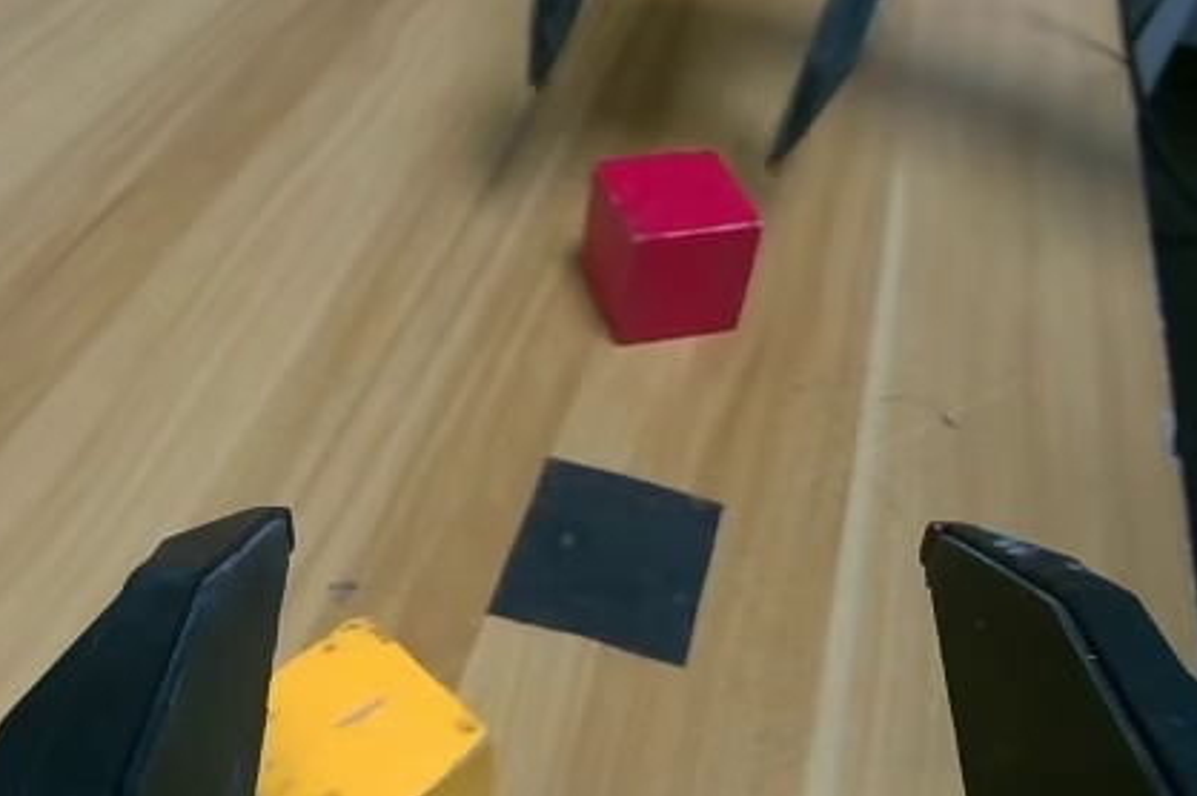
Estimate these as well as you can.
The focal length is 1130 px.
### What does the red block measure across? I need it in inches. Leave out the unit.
2.1

